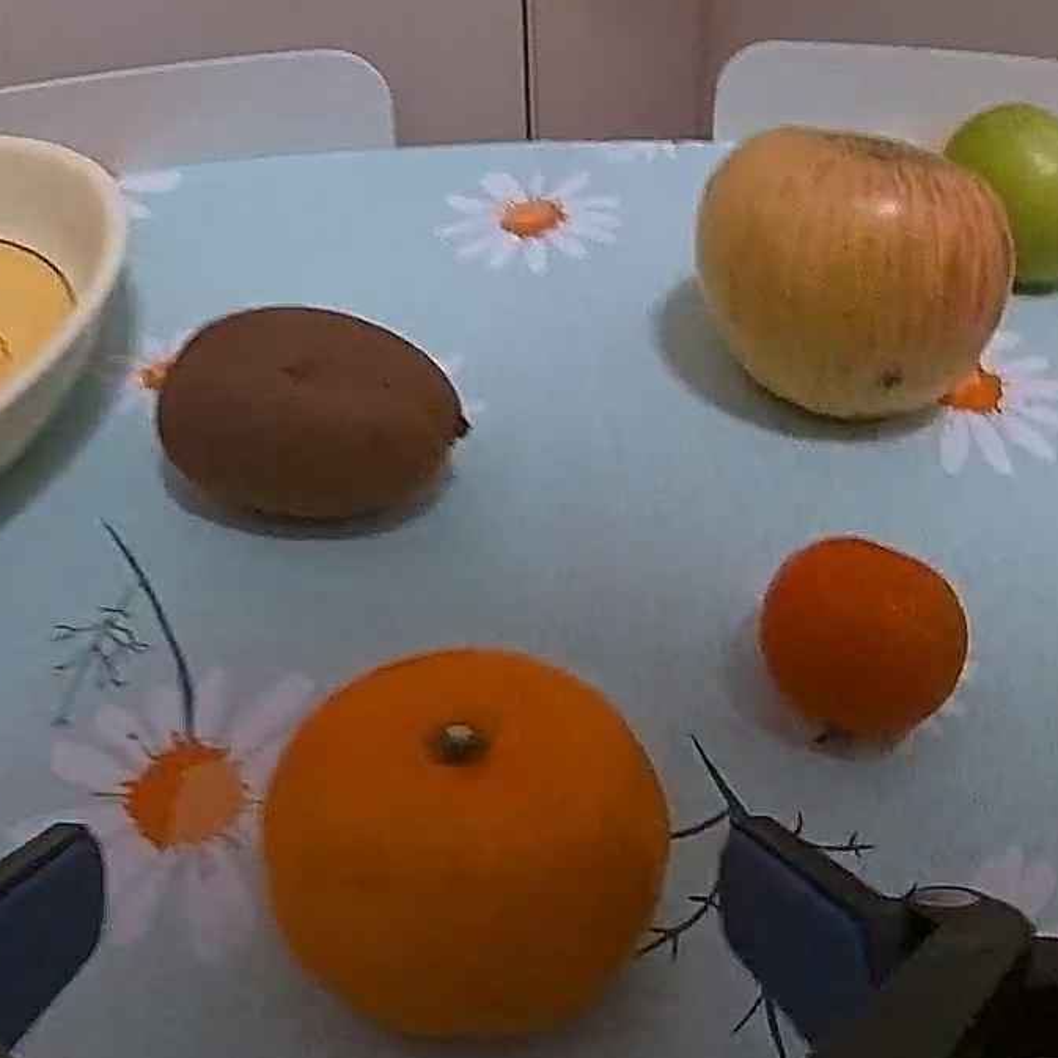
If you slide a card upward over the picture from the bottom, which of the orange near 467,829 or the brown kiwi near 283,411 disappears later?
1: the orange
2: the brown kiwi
2
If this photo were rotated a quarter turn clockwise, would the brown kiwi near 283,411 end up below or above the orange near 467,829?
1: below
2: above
2
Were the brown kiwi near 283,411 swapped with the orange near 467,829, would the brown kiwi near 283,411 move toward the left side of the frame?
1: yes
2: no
2
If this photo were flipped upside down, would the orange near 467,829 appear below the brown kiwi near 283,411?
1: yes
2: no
2
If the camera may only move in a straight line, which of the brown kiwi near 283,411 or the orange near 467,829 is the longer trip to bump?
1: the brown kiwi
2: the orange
1
